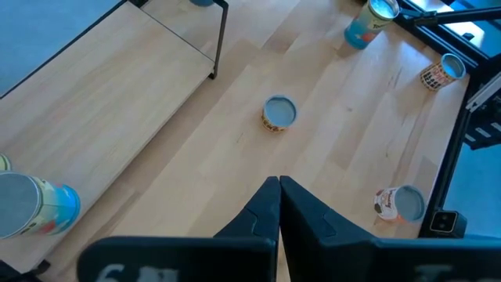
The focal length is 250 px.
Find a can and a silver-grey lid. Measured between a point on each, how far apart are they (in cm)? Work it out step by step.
Can: at (39, 203), depth ≈ 25.8 cm
Silver-grey lid: at (19, 194), depth ≈ 25.3 cm
Difference in the image plane ≈ 1.9 cm
Depth difference = 25.8 − 25.3 = 0.5 cm
Distance = √(difference in the image plane² + depth difference²) = √(1.9² + 0.5²) = 2.0 cm
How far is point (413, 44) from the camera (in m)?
0.642
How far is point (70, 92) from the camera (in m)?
0.385
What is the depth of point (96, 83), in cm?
39.8
